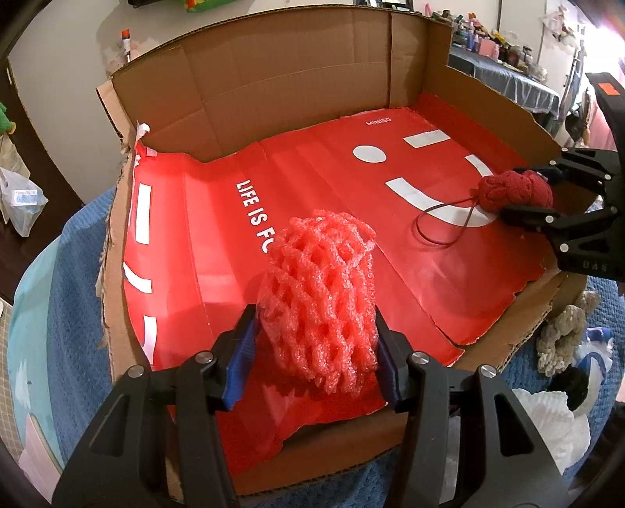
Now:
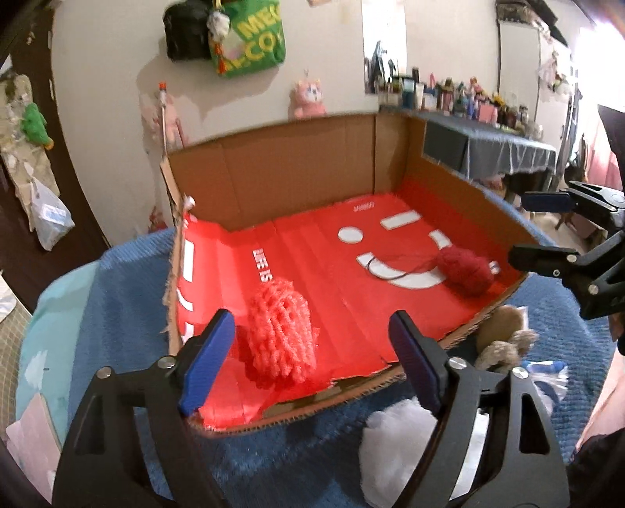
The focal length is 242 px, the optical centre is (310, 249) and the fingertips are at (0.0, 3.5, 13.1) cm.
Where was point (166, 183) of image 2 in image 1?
[107, 110]
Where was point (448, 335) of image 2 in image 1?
[519, 297]
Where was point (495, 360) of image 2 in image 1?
[569, 330]
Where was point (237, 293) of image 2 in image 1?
[218, 249]
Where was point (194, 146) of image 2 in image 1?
[146, 56]
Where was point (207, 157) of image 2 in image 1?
[165, 67]
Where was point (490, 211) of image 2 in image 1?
[532, 132]
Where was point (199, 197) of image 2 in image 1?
[157, 121]
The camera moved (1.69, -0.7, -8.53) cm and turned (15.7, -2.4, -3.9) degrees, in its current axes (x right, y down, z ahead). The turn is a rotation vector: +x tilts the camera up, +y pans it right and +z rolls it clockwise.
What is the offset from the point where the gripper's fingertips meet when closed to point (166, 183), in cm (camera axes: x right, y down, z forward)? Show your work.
Match in image 1: (107, 110)
Lens distortion: too large to triangulate
Estimated depth ~ 22.5 cm
Right of the camera ~ -15.8 cm
Down from the camera ~ -7.3 cm
Offset = (right, down, depth) - fingertips = (-15.8, -7.3, 22.5) - (0.0, 3.5, 13.1) = (-15.8, -10.8, 9.4) cm
Between the fingers? no
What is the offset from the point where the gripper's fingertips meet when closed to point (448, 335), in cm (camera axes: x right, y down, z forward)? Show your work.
Match in image 1: (519, 297)
Lens distortion: too large to triangulate
Estimated depth ~ 17.3 cm
Right of the camera ~ 11.9 cm
Down from the camera ~ 7.4 cm
Offset = (right, down, depth) - fingertips = (11.9, 7.4, 17.3) - (0.0, 3.5, 13.1) = (11.9, 3.9, 4.2) cm
Between the fingers? no
